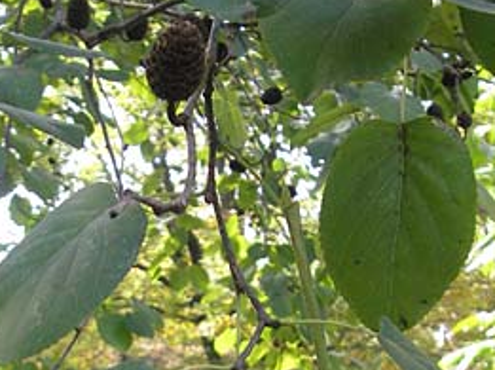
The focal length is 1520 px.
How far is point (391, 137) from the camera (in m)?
0.51
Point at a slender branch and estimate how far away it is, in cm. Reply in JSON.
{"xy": [228, 243], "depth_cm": 53.2}
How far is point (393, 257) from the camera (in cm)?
52.0
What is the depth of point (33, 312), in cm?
43.0
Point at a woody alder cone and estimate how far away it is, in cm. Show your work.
Position in the image: (177, 61)
Endpoints: (167, 99), (186, 21)
Apparent span = sqrt((186 - 167)^2 + (99 - 21)^2) = 80 px
Physical span: about 2.8 cm
Depth = focal length * physical span / apparent span = 1520 * 2.8 / 80 = 53.2 cm
